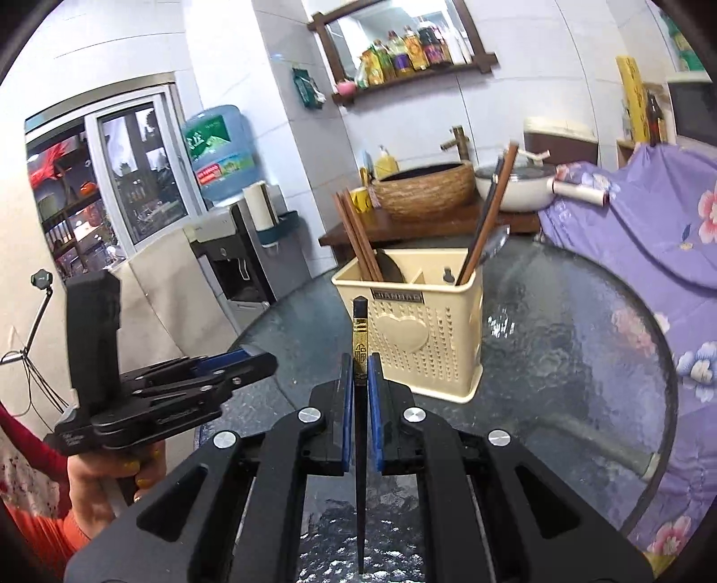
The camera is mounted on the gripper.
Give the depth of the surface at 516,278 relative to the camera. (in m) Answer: 0.456 m.
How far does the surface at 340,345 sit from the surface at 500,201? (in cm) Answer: Approximately 33.7 cm.
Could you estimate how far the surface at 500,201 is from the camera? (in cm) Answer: That's 18.0 cm.
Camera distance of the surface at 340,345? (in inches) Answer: Roughly 17.6 in from the viewpoint.
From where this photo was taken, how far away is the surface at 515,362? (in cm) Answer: It's about 30.2 cm away.
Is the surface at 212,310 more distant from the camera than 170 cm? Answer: No
